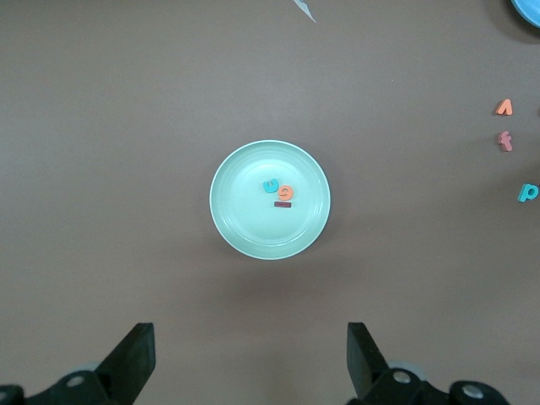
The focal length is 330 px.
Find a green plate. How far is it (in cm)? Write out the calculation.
Position in the image: (261, 229)
Opposite edges: (213, 218), (326, 181)
Apparent size = √((326 - 213)² + (218 - 181)²) = 119 px
Physical size ≈ 19.7 cm
Depth = focal length · physical size / apparent size = 330 · 19.7 / 119 = 54.6 cm
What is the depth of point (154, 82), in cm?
53.3
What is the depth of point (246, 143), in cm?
54.6
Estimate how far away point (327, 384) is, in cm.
60.8
